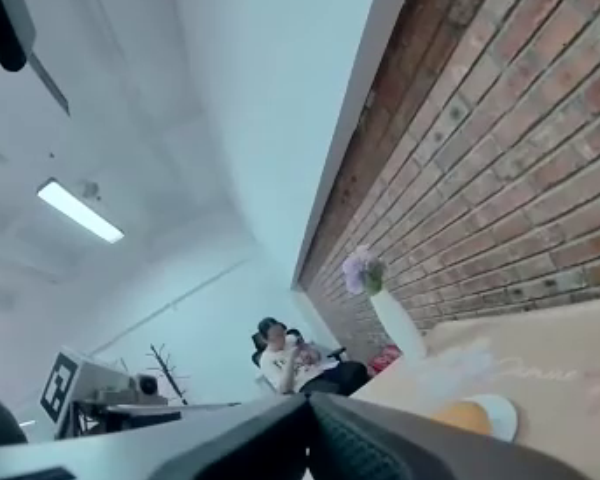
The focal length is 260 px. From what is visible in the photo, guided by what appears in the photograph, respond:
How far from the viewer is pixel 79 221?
2210mm

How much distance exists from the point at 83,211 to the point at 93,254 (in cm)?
184.7

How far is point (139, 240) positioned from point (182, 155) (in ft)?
5.62

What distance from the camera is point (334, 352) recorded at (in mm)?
2190

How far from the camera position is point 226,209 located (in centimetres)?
397.0

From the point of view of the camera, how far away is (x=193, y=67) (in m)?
1.93

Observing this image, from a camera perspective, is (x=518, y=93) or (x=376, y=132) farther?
(x=376, y=132)

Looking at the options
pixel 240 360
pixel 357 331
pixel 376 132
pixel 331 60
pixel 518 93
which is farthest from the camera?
pixel 240 360

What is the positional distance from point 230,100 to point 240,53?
1.690ft

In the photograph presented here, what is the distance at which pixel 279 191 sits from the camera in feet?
5.37

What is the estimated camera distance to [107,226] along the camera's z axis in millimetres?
2551

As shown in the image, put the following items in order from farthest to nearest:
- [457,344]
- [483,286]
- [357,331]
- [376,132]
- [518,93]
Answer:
[357,331], [376,132], [483,286], [457,344], [518,93]

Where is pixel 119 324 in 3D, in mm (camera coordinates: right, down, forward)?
(-2584, 1164, 3244)

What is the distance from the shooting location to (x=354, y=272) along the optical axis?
669mm

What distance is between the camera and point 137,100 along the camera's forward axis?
6.474ft

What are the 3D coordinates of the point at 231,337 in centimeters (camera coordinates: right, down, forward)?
(-90.9, 127.3, 329.0)

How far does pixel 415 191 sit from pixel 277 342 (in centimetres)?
161.0

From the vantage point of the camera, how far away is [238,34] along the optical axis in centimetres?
98.6

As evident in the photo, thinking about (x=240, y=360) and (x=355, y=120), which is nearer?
(x=355, y=120)

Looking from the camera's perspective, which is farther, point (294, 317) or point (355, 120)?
point (294, 317)

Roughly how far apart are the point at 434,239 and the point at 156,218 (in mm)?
3617

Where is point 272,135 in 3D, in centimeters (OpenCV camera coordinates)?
(-13.8, -51.4, 126.9)

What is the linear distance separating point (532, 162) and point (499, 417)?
492 mm
